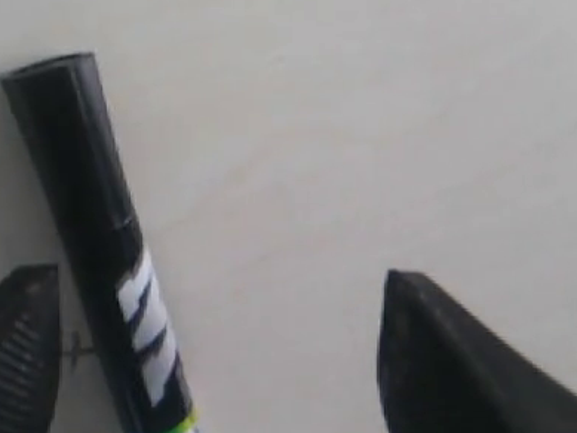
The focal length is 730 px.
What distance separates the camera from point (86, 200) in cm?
12.7

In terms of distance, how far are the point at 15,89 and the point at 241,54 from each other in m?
0.04

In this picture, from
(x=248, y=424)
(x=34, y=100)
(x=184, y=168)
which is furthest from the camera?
(x=248, y=424)

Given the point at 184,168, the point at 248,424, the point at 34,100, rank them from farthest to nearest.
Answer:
the point at 248,424, the point at 184,168, the point at 34,100

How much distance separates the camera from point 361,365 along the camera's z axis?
0.17m

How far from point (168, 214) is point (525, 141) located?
3.09 inches

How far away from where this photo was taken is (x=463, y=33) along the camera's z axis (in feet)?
0.49

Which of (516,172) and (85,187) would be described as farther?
(516,172)

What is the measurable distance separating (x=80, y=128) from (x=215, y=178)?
0.104ft

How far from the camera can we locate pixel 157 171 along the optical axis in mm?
141

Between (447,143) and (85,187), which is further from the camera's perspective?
(447,143)

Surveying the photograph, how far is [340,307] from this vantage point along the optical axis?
16.2 cm

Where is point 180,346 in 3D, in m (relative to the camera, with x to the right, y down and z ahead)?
(-0.022, 0.027, 0.154)

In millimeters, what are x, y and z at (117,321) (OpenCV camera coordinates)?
(-31, 19, 135)

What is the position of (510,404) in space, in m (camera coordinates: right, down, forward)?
(0.024, 0.020, 0.085)

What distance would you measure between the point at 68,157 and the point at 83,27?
25 mm

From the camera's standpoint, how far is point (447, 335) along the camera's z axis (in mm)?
99

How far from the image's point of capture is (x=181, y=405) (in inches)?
5.71

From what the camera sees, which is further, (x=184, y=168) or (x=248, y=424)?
(x=248, y=424)

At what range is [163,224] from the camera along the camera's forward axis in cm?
14.5

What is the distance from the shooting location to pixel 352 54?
0.477 feet

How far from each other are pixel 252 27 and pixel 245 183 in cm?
3.1

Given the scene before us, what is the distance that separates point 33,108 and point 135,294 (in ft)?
0.13
